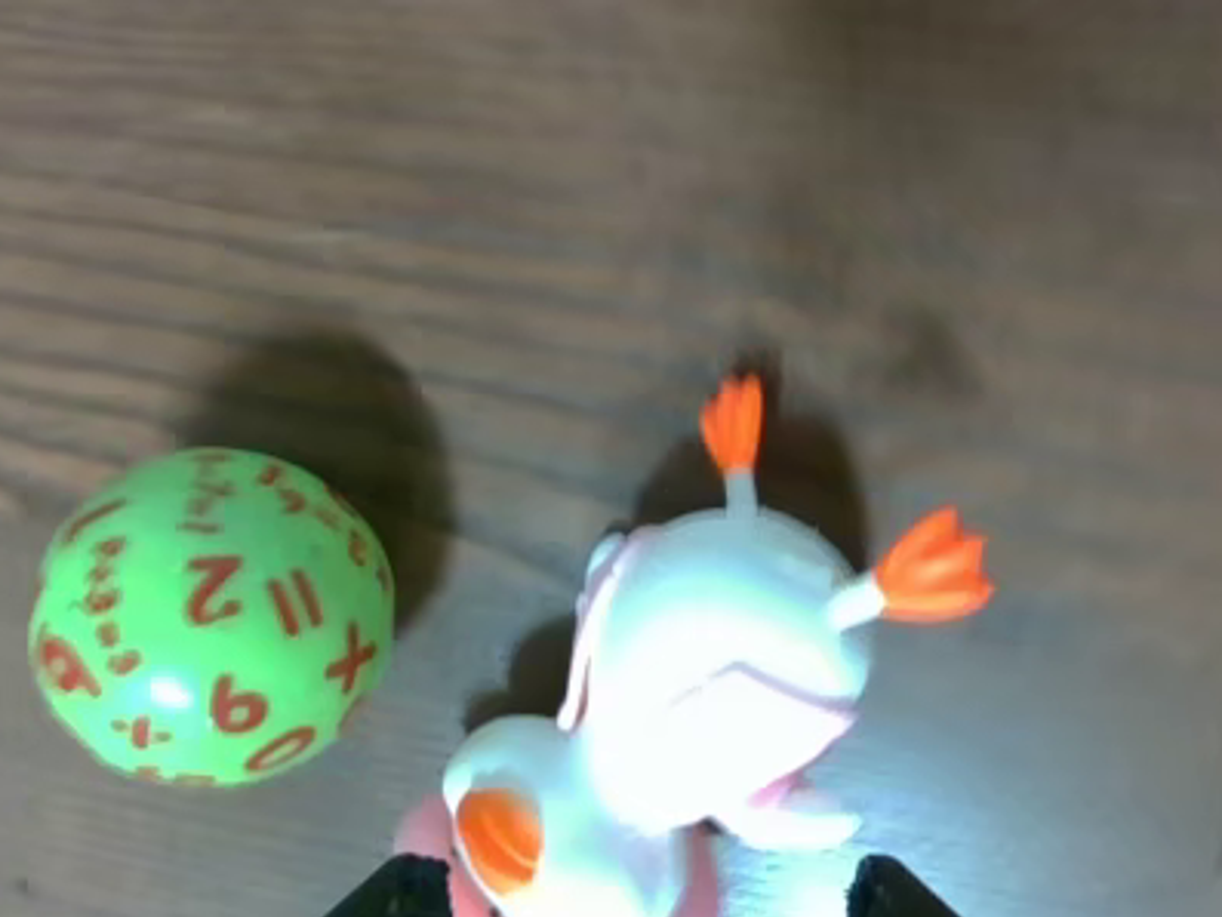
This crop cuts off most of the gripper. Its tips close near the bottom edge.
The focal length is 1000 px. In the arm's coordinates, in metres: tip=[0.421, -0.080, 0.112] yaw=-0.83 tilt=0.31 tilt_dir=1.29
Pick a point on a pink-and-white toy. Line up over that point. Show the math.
Pink-and-white toy: at (731, 610)
Where the gripper would land: (697, 664)
Error right in the picture ≈ 0.006 m
Error up in the picture ≈ 0.009 m
Picture right, in the arm's axes = (cos(yaw), sin(yaw)) = (cos(-0.83), sin(-0.83)) = (0.675, -0.738)
Picture up, in the arm's axes = (-sin(yaw), cos(yaw)) = (0.738, 0.675)
Move = error right × picture right + error up × picture up = 0.006 × (0.675, -0.738) + 0.009 × (0.738, 0.675) = (0.011, 0.002) m
New position = tip + move = (0.421, -0.080) + (0.011, 0.002) = (0.432, -0.078) m
Distance to move = √(0.011² + 0.002²) = 0.011 m
Lined up to begin with (within 0.02 m)? 0.011 < 0.02, so yes
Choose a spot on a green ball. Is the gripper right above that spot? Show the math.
Green ball: at (210, 616)
Where the gripper would land: (697, 664)
Error right in the picture ≈ -0.082 m
Error up in the picture ≈ 0.007 m
Picture right, in the arm's axes = (cos(yaw), sin(yaw)) = (cos(-0.83), sin(-0.83)) = (0.675, -0.738)
Picture up, in the arm's axes = (-sin(yaw), cos(yaw)) = (0.738, 0.675)
Move = error right × picture right + error up × picture up = -0.082 × (0.675, -0.738) + 0.007 × (0.738, 0.675) = (-0.050, 0.065) m
New position = tip + move = (0.421, -0.080) + (-0.050, 0.065) = (0.371, -0.015) m
Distance to move = √((-0.050)² + 0.065²) = 0.082 m
Lined up (within 0.02 m)? 0.082 ≥ 0.02, so no
